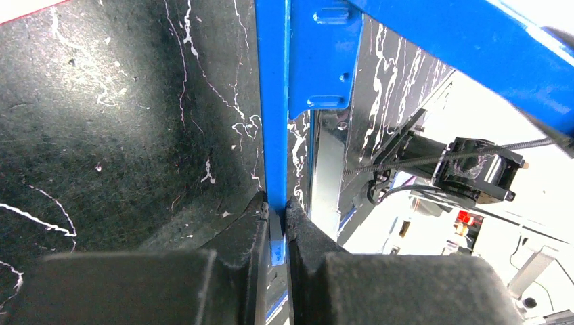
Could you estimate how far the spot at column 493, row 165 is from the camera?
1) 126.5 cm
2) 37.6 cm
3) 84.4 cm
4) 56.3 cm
2
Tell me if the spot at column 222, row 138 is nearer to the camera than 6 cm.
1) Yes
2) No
2
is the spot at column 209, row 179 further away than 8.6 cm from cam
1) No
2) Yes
2
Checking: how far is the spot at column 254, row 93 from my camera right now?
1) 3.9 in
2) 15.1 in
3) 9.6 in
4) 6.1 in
4
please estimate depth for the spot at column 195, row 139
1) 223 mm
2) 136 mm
2
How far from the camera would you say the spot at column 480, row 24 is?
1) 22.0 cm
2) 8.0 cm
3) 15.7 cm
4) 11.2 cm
2
